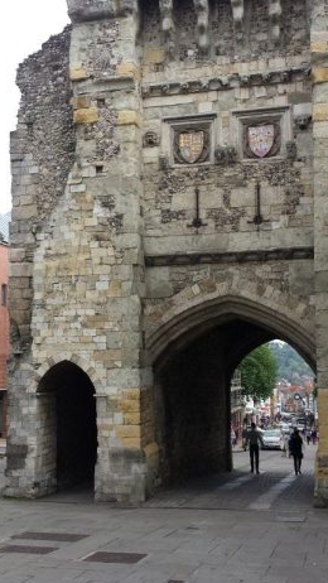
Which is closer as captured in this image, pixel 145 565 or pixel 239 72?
pixel 145 565

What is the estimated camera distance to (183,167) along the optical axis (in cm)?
1591

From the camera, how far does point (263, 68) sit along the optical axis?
617 inches

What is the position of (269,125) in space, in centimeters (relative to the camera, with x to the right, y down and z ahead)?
(221, -348, 1558)

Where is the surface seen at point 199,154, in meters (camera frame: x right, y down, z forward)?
(0.77, -2.93, 15.89)

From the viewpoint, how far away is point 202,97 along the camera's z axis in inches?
627

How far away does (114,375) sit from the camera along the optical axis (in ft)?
49.7

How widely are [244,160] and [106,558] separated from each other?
885cm

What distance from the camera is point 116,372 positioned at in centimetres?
1515

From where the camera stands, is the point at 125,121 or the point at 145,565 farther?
the point at 125,121

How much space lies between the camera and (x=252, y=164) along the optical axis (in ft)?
50.9

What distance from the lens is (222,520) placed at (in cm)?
1298

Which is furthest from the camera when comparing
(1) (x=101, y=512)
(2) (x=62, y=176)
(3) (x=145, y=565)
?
(2) (x=62, y=176)

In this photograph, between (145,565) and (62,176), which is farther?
(62,176)

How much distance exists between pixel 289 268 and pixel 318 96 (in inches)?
137

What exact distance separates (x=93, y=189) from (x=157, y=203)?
4.53 ft

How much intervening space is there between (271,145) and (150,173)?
2638mm

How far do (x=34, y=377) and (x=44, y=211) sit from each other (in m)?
3.69

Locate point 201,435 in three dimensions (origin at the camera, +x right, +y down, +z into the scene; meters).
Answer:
(1.02, 3.96, 20.37)

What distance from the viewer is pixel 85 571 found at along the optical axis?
913cm

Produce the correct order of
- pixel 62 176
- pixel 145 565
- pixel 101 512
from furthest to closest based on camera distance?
pixel 62 176, pixel 101 512, pixel 145 565

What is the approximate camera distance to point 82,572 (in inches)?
357

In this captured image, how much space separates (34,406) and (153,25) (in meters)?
8.70
